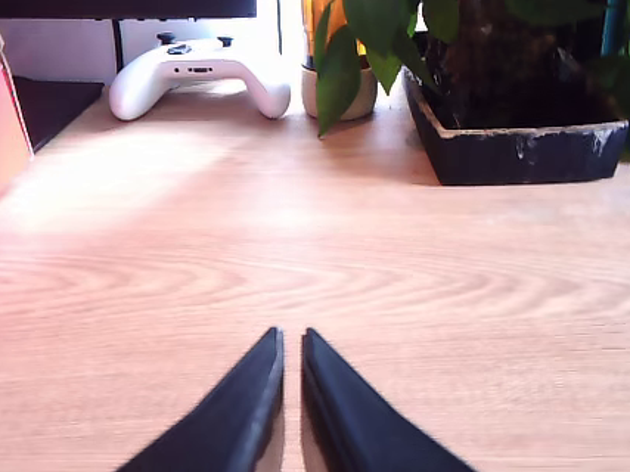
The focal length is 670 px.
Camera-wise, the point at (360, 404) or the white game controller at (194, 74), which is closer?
The point at (360, 404).
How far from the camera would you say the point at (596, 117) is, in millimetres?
465 mm.
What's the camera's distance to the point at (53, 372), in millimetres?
318 mm.
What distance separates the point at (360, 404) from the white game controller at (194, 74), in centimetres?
52.4 cm.
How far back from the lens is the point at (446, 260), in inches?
15.1 in.
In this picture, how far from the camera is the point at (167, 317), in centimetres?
34.9 cm.
